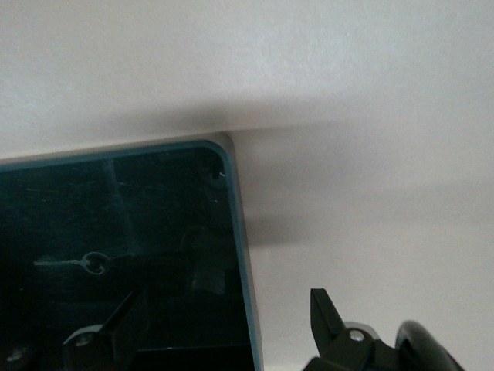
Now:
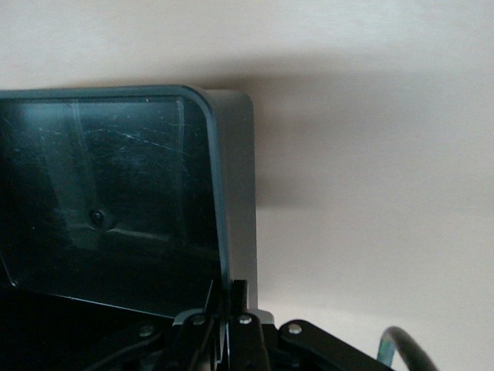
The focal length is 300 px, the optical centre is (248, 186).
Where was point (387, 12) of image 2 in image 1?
[257, 66]
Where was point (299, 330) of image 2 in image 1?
on the gripper
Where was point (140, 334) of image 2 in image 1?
on the gripper
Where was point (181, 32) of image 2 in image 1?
[60, 93]
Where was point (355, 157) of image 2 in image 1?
[254, 203]
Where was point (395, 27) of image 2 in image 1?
[267, 79]
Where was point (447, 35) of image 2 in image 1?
[314, 85]
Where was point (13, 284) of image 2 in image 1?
out of view
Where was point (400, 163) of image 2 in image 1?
[297, 205]
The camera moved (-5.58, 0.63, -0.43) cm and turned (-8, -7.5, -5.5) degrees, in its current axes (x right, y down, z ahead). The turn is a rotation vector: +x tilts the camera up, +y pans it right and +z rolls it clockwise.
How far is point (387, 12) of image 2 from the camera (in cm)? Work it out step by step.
Match in image 1: (257, 66)
Lens distortion: small
Without the rotation = (257, 66) rotated by (8, 7.5, 5.5) degrees = (313, 15)
Shift in x = 313 − 387 = -74 px
Pixels from centre = 313 − 248 = 65 px
Depth = (focal length × move right − pixels from centre × move ahead) ÷ shift = (300 × (-5.58) − 65 × (-0.43)) ÷ (-74) = (-1674 − (-27.95)) ÷ (-74) = -1646.05 ÷ (-74) = 22.2 cm
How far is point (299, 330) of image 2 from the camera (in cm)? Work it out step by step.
Match in image 1: it moves with the camera, so can't triangulate
Estimated depth ≈ 10.7 cm
